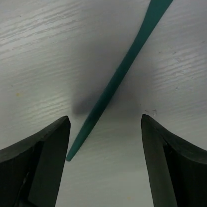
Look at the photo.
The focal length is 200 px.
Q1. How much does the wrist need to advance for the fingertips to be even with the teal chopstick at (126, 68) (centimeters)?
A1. Approx. 2.6 centimeters

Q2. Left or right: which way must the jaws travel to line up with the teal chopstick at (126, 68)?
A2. Right

